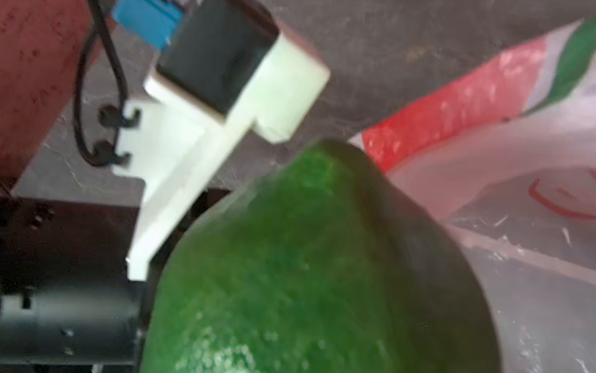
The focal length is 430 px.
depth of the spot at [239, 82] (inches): 5.0
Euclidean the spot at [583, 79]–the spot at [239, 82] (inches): 3.5
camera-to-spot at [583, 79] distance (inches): 3.9
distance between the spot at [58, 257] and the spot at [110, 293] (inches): 0.8
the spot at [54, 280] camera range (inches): 5.7
